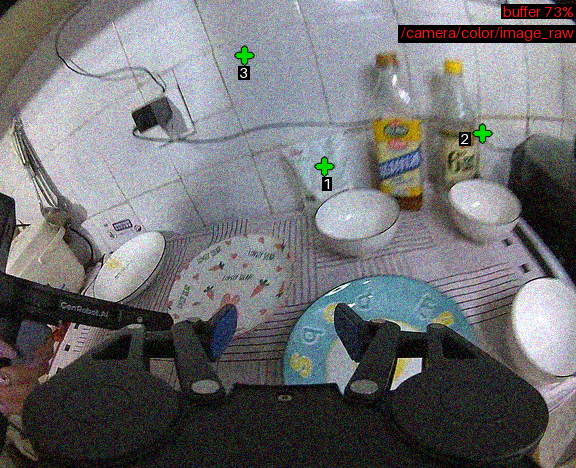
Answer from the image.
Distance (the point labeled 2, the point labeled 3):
18.4 inches
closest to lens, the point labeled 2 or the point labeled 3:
the point labeled 3
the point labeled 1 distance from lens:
16.5 inches
